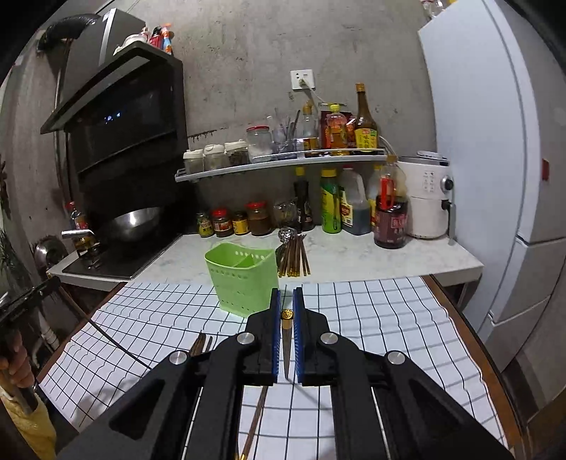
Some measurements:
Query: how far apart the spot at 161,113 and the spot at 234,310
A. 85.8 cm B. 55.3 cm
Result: A
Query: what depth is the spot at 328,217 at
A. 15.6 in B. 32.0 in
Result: B
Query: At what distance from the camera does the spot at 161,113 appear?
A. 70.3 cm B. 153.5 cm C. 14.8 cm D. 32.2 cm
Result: A
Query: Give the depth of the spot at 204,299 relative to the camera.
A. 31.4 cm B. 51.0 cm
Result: B
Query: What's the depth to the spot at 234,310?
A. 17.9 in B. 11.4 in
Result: A
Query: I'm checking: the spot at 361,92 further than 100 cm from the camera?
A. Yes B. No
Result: B
